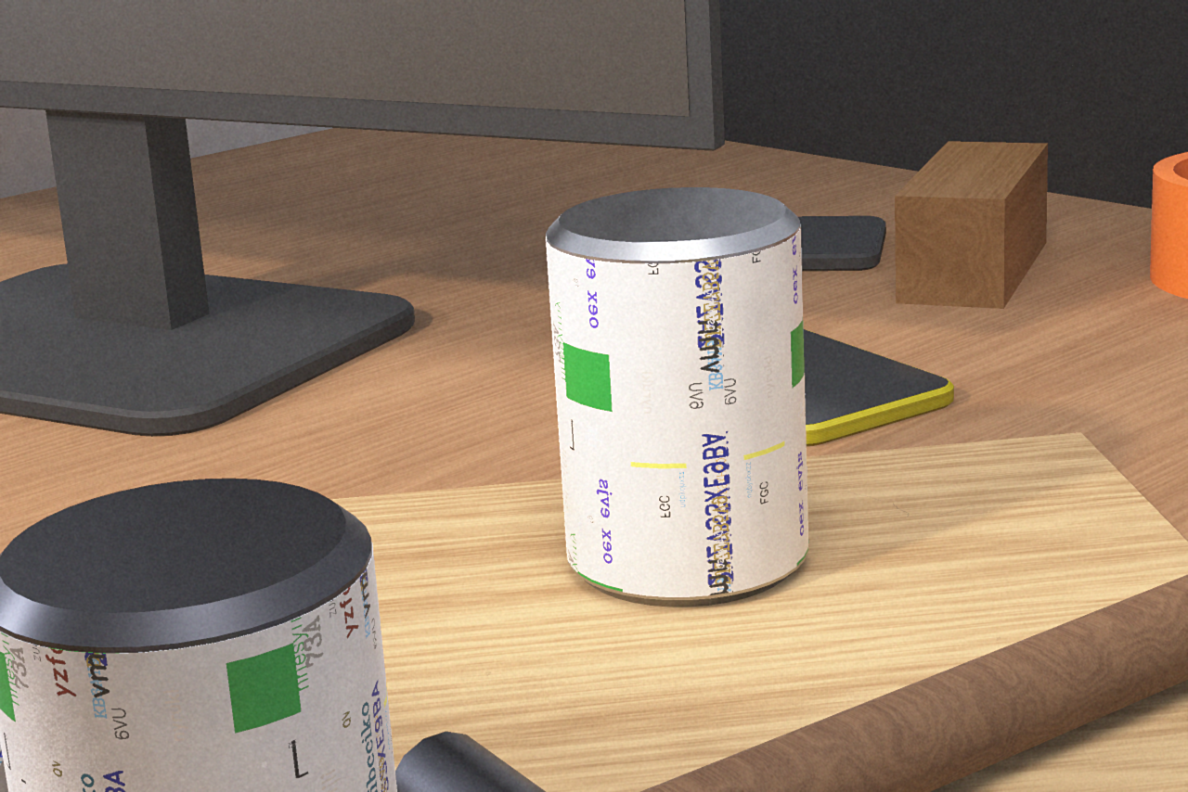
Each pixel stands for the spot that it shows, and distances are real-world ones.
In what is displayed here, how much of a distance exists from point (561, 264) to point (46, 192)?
0.69 meters

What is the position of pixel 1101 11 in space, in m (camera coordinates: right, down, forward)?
(0.249, -0.189, 1.008)

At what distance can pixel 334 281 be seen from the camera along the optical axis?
3.193 feet

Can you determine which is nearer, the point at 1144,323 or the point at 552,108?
the point at 552,108

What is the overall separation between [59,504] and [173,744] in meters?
0.41

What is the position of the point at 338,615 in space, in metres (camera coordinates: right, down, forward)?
(-0.042, 0.036, 0.334)

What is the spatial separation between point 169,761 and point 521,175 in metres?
0.86

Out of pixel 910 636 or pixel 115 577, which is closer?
pixel 115 577

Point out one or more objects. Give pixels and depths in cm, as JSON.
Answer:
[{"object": "block", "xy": [971, 224], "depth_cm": 86.2}]

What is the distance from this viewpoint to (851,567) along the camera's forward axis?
2.037 feet

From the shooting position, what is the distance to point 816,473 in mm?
696

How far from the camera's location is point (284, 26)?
782 mm

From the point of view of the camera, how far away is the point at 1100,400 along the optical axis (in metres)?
0.75

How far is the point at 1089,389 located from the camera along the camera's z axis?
76.5 cm

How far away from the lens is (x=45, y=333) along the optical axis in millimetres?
881

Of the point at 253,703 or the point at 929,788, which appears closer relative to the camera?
the point at 253,703

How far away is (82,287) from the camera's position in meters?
0.89

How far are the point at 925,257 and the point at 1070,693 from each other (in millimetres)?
397
